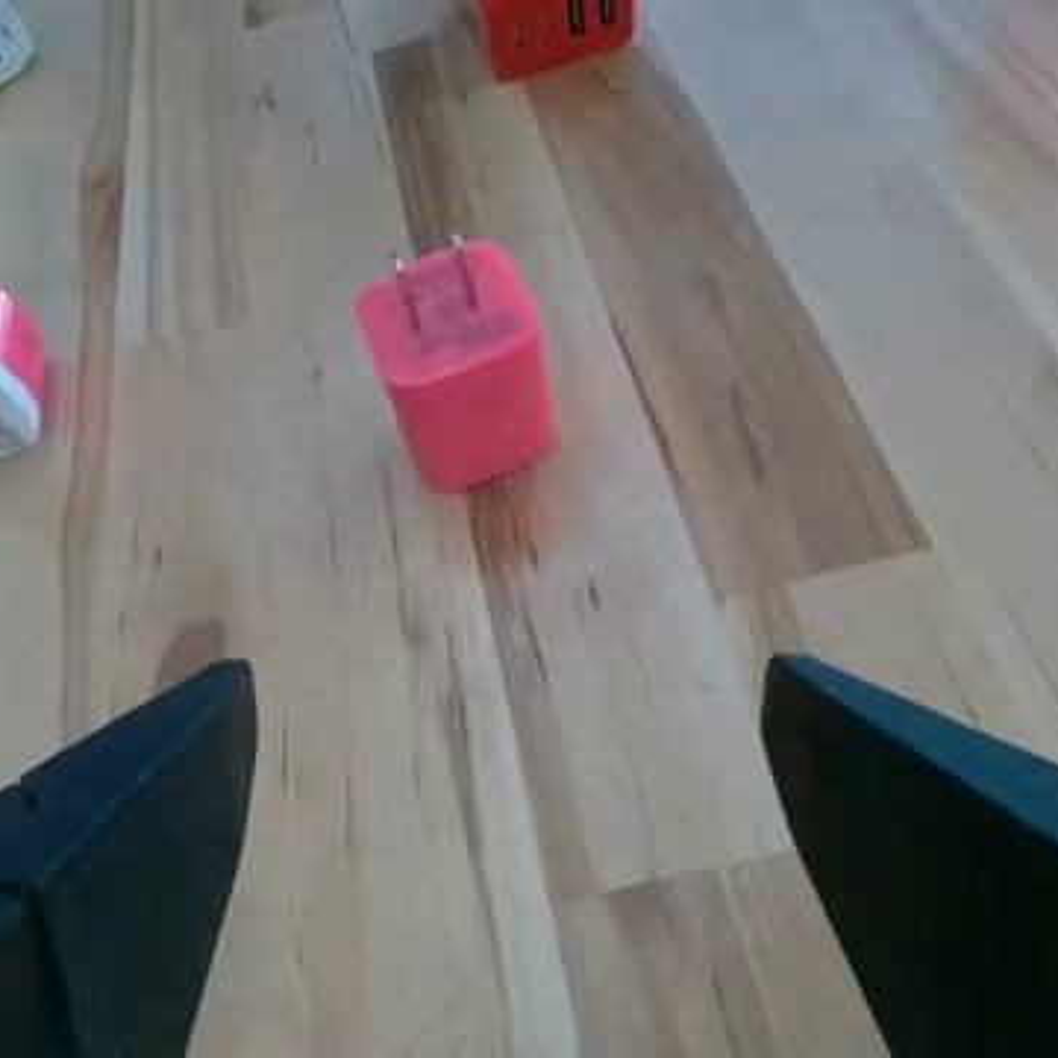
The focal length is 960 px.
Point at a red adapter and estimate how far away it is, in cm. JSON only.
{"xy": [451, 318], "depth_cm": 19.1}
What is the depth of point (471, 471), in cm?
21.0
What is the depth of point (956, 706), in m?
0.17
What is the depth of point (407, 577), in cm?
20.7
